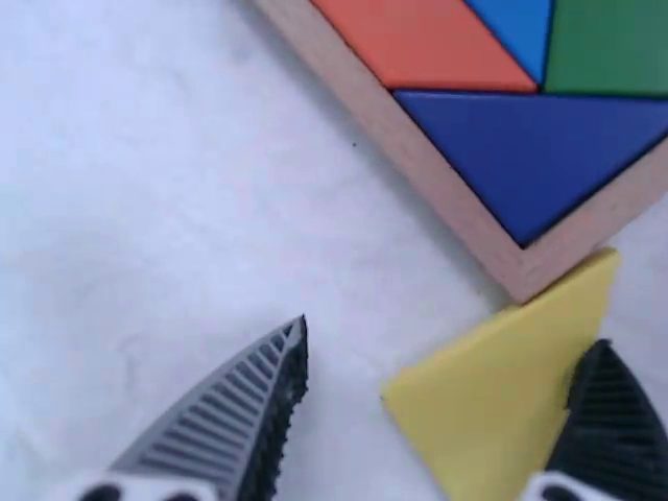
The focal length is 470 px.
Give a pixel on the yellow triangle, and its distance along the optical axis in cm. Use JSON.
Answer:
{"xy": [501, 387], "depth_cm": 12.5}

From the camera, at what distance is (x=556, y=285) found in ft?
0.398

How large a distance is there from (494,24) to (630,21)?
2.9 cm

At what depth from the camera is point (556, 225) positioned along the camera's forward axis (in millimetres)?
118

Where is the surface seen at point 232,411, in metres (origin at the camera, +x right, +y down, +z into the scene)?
(-0.020, 0.032, 0.093)

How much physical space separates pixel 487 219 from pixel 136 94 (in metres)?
0.104

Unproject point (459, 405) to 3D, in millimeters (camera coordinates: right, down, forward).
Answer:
(34, 41, 127)

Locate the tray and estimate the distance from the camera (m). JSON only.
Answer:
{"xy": [438, 181], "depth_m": 0.119}

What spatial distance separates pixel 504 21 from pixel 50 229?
139mm

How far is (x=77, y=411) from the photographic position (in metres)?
0.152

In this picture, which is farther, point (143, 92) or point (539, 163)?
point (143, 92)

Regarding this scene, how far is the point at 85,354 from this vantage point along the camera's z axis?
5.86 inches

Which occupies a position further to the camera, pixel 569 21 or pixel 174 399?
pixel 174 399

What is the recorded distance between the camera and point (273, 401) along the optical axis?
0.321ft

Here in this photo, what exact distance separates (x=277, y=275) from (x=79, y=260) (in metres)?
0.062

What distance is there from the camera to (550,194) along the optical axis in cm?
11.5

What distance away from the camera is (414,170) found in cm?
12.0

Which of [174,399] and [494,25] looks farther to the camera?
[174,399]

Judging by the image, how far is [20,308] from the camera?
15.1cm
